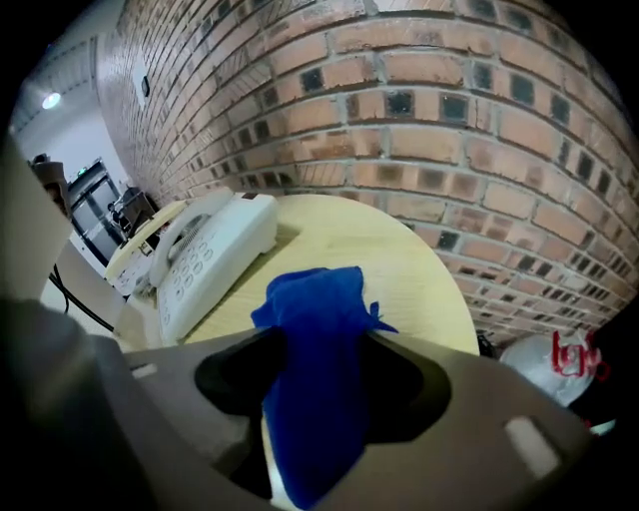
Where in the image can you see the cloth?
[318, 328]

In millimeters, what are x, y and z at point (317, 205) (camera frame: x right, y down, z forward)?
(-7, -98, 294)

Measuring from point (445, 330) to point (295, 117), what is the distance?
1.289ft

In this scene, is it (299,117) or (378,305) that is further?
(299,117)

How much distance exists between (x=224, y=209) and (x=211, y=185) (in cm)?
50.3

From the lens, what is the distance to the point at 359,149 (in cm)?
23.5

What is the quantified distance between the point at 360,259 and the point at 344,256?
0.020 meters

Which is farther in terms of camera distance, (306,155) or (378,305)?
(306,155)

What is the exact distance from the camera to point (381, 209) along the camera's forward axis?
11.81 inches

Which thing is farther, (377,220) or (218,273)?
(377,220)

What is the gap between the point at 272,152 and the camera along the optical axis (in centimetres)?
31.2

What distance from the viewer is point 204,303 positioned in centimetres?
13.9

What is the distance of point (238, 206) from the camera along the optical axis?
190 millimetres

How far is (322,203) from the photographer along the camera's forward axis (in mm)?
295

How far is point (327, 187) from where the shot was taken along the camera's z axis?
0.322 metres

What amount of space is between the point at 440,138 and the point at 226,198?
0.357 m

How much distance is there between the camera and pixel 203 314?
14.1cm

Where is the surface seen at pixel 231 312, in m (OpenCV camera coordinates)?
(-0.099, 0.066, 0.147)
